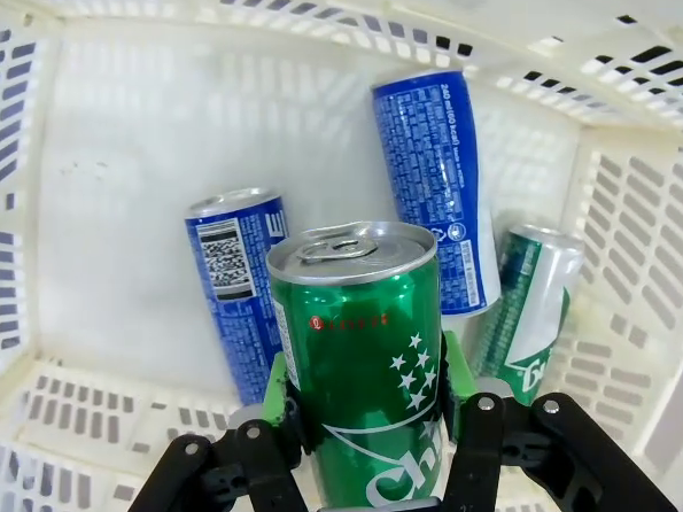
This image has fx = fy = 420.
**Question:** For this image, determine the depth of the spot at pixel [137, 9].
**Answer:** 18.1 centimetres

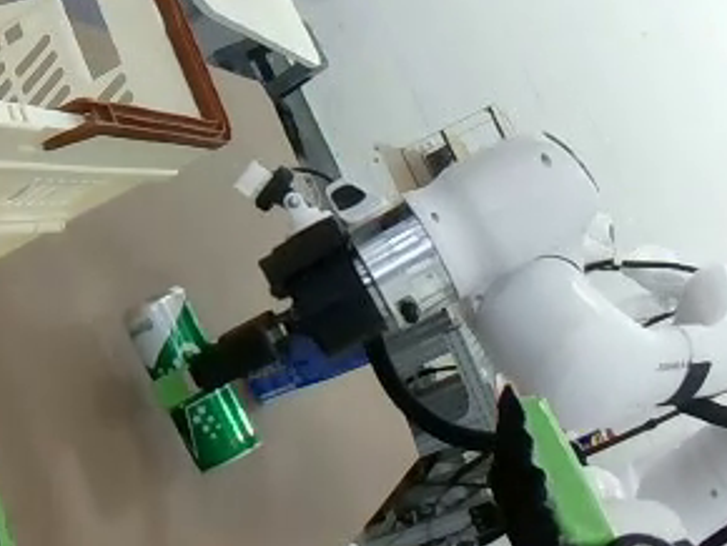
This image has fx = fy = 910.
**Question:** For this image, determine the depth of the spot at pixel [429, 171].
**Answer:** 322.5 centimetres

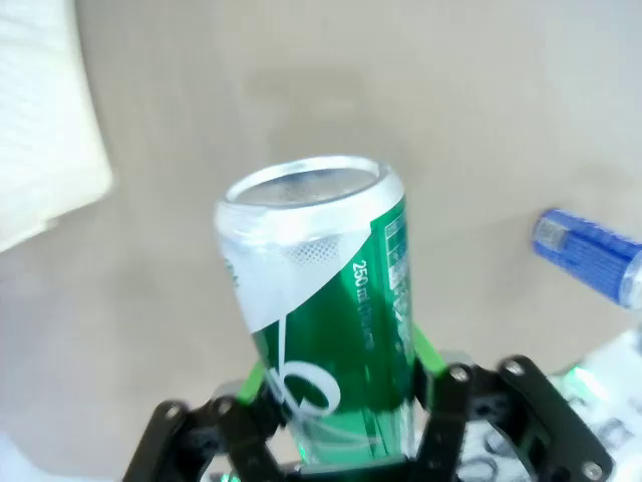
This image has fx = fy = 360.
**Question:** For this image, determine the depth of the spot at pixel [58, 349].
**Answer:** 31.1 centimetres

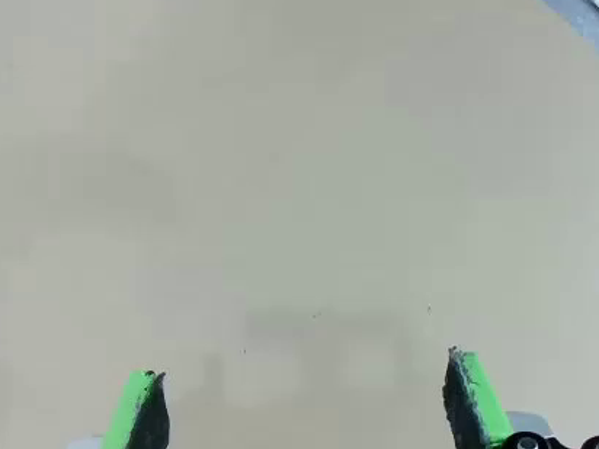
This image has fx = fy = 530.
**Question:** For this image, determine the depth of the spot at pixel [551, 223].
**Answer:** 28.6 centimetres

